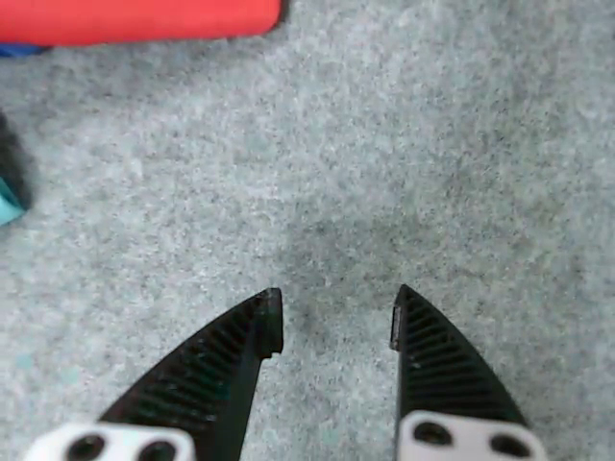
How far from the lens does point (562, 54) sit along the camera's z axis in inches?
5.35

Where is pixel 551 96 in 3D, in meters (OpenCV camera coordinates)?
(0.079, -0.040, 0.137)

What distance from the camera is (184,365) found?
0.314 ft

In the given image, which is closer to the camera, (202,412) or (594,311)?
(202,412)

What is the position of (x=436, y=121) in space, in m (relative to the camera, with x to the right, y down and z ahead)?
(0.044, -0.033, 0.137)

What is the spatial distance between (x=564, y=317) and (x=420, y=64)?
0.094m

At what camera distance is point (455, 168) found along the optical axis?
13.9 centimetres

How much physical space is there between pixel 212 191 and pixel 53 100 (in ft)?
0.183

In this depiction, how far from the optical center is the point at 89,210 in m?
0.137

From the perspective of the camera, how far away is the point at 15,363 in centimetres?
14.0

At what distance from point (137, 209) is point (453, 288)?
0.340ft

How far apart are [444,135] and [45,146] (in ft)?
0.407

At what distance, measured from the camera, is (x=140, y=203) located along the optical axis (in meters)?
0.137

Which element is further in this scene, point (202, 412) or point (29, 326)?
point (29, 326)

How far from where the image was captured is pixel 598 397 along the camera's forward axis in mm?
146

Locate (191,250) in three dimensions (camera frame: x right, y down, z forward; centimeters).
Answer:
(-3.4, 0.8, 13.9)

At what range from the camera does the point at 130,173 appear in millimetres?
137

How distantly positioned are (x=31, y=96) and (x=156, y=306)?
0.075m

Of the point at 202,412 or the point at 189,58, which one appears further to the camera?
the point at 189,58

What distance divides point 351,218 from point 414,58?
0.174 ft

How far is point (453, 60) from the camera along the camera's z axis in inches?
5.33
